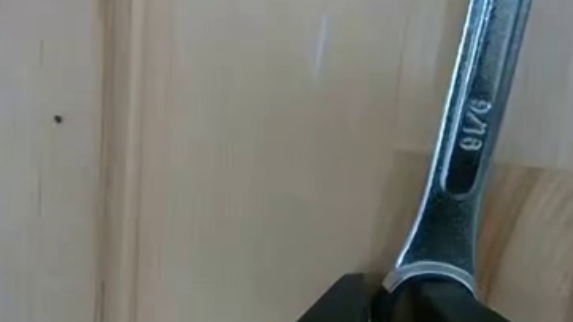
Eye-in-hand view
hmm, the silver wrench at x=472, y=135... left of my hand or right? right
